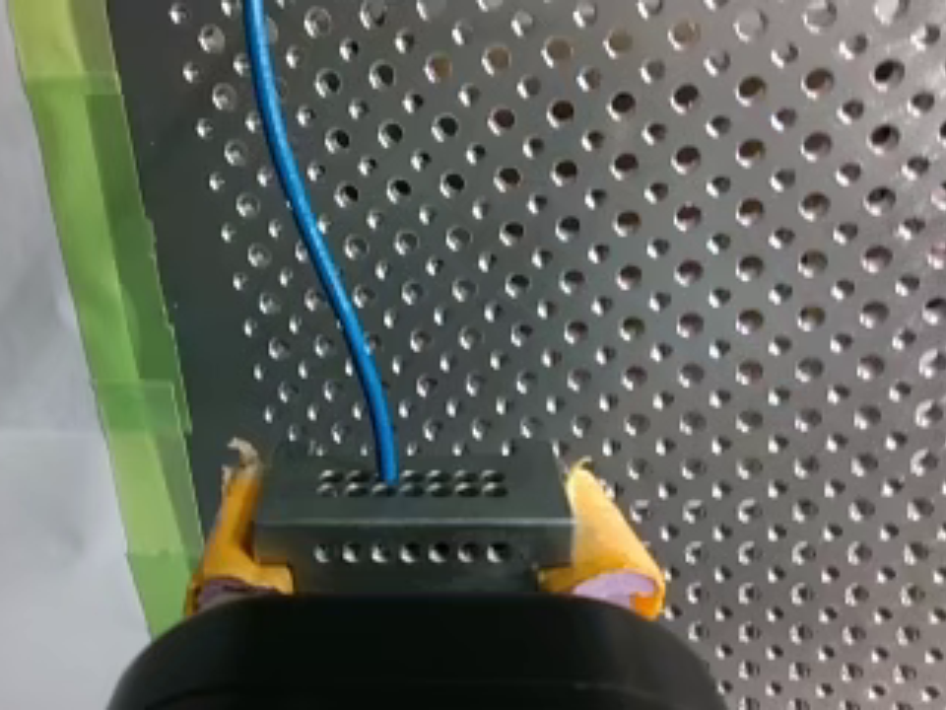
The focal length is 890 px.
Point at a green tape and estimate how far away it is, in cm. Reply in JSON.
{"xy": [104, 306], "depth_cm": 37.5}
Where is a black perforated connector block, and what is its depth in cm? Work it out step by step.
Location: (450, 531)
Opposite edges: (258, 517), (569, 517)
Apparent span = 569 - 258 = 311 px
True span ≈ 4.2 cm
Depth = focal length × true span / apparent span = 890 × 4.2 / 311 = 12.0 cm
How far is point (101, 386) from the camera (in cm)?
39.3
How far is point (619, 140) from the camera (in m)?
0.303
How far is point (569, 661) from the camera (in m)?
0.083
